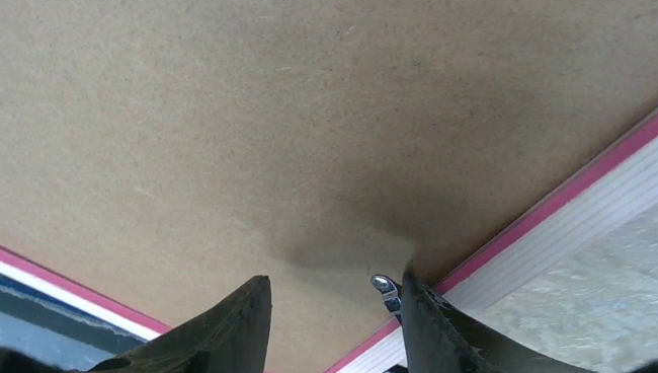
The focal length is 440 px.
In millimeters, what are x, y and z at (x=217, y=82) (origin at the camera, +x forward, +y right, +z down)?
(124, -31, -29)

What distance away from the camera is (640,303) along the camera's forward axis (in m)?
0.142

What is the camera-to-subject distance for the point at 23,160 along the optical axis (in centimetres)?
16.9

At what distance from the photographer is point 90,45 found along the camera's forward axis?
0.128 metres

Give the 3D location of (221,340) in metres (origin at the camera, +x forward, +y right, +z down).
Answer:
(0.086, -0.021, 0.030)

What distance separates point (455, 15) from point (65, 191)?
0.157 m

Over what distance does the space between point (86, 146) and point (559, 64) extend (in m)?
0.148

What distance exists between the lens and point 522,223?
126mm

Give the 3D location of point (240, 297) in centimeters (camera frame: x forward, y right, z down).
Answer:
(11.6, -2.3, 3.0)

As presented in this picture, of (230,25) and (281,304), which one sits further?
(281,304)

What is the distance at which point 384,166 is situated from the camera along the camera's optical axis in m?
0.127

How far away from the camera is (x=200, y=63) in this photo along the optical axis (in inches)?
4.77

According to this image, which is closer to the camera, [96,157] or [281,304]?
[96,157]

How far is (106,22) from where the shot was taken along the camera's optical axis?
0.122 m

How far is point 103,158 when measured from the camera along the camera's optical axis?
15.7 centimetres

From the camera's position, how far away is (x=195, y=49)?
0.390 feet

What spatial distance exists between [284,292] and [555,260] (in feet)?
0.346

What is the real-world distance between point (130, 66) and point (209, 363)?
0.093m

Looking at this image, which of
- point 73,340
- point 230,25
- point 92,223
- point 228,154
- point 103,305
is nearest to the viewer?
point 230,25

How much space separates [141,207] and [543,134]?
14.1cm

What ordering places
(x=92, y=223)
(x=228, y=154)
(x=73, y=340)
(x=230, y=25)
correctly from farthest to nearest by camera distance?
(x=73, y=340) > (x=92, y=223) > (x=228, y=154) > (x=230, y=25)

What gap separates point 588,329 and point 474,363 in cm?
11.7
